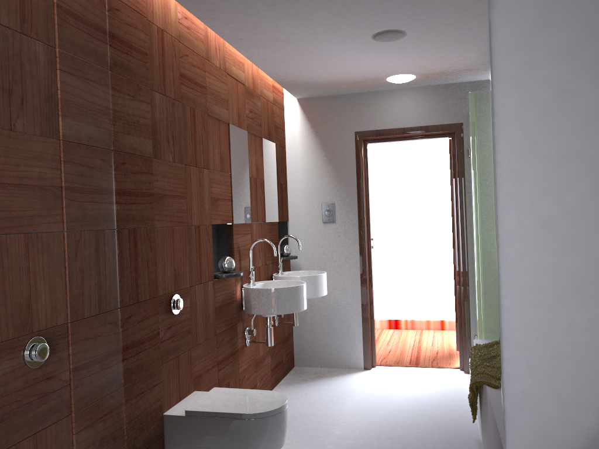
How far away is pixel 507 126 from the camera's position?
1717mm

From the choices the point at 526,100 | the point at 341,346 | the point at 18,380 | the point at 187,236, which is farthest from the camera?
the point at 187,236

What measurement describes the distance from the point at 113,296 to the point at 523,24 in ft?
5.83

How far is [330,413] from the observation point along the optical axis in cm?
187

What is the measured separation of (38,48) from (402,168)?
1281mm

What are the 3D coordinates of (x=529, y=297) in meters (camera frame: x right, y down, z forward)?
(0.76, 0.24, 1.71)

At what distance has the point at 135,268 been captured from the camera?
207 centimetres

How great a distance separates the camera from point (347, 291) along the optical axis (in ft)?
6.05

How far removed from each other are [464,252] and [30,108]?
59.0 inches

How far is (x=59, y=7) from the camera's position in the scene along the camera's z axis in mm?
1812

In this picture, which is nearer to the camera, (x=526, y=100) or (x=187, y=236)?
(x=526, y=100)

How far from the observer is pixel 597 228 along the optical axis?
165cm

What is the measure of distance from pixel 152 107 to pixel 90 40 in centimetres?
33

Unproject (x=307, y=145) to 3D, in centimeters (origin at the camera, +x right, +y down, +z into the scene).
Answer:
(3, -29, 187)

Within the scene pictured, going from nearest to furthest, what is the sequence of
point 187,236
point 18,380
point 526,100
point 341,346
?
1. point 18,380
2. point 526,100
3. point 341,346
4. point 187,236

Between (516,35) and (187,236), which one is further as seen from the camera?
(187,236)

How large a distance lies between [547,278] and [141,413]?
5.23 ft

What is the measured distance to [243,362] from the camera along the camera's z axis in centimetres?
195

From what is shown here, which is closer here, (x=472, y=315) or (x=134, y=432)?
(x=472, y=315)

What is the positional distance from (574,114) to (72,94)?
171 centimetres

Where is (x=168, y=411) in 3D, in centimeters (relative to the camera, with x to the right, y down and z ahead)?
(-51, 74, 204)

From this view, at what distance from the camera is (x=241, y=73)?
1933 mm

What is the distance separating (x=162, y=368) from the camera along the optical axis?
2.04 m
